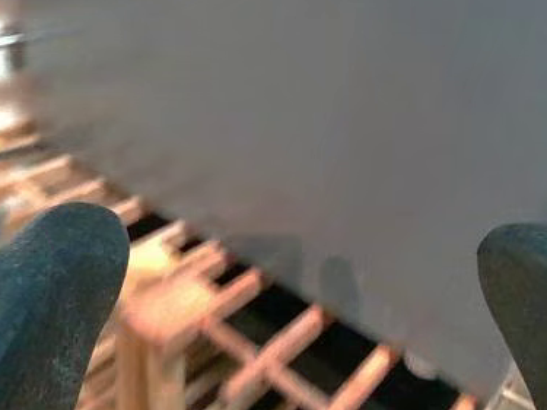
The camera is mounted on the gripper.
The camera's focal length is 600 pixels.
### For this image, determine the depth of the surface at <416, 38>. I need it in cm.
22.8 centimetres

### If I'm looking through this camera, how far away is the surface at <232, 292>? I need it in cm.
34.2 centimetres

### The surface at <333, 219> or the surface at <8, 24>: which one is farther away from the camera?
the surface at <8, 24>

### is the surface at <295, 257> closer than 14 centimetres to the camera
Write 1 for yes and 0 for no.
0

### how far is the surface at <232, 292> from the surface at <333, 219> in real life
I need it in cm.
8.3 centimetres

